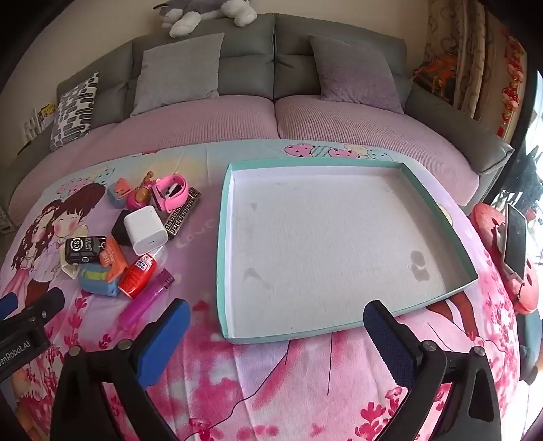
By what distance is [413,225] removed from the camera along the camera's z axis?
0.246m

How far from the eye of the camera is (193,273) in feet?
0.674

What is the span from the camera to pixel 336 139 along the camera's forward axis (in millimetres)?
455

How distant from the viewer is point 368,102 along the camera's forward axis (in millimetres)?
673

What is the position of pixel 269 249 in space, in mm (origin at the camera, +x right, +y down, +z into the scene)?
(-6, 11, 223)

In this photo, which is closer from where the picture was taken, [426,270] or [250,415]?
[250,415]

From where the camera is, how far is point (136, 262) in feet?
0.635

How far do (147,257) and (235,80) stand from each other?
2.939 ft

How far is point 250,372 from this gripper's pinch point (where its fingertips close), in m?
0.079

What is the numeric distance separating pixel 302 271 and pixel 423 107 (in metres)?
1.117

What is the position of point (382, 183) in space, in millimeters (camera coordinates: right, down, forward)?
(177, -93, 301)

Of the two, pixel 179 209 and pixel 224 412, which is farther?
pixel 179 209

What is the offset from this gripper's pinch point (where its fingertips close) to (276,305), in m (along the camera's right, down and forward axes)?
(0.000, 0.024, 0.057)

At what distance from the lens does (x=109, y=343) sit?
0.471 ft

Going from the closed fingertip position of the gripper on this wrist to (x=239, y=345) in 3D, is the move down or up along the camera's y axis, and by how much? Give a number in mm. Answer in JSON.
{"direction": "down", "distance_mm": 55}

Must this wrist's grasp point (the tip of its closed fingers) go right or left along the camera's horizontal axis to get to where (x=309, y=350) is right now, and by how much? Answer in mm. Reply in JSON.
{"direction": "right", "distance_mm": 28}

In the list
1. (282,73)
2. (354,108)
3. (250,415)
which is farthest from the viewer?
(282,73)

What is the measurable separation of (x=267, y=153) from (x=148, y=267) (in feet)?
0.905

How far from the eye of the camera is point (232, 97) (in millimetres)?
688

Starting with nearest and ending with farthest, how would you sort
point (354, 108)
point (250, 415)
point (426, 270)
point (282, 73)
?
point (250, 415)
point (426, 270)
point (354, 108)
point (282, 73)

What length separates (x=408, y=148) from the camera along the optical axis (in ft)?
1.532

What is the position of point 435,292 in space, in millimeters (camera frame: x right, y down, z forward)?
(186, 62, 185)

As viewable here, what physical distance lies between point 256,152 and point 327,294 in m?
0.282

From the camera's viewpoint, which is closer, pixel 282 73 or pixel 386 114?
pixel 386 114

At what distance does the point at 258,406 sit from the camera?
4.97 inches

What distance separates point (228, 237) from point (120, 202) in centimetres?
20.1

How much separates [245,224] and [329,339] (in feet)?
0.512
